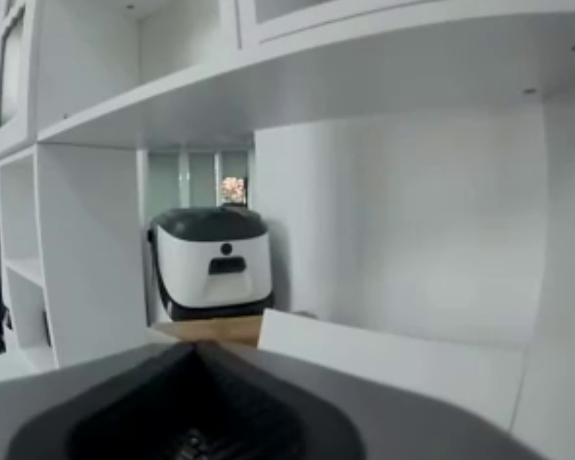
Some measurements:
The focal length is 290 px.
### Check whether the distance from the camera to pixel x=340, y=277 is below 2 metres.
yes

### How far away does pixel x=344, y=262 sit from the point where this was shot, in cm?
Estimated at 96.1 centimetres.

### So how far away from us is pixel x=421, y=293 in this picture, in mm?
678 millimetres or so.

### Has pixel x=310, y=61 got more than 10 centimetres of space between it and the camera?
yes

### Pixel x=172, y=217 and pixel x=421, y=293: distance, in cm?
approx 101.9 centimetres

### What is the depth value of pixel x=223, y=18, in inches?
Close to 7.6 inches.

